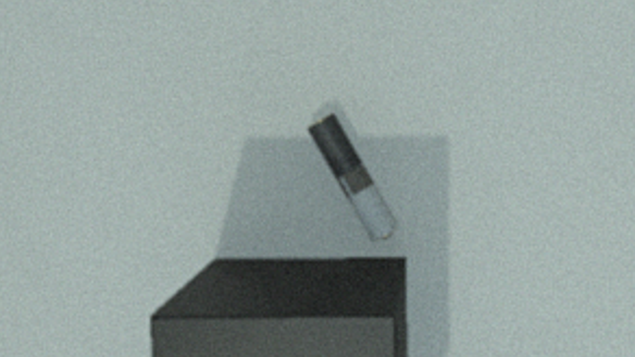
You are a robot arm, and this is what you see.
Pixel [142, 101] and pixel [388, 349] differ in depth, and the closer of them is pixel [388, 349].
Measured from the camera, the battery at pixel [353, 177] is 331 millimeters away.
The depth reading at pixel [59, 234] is 356 millimeters.
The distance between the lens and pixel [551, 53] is 328 millimeters.
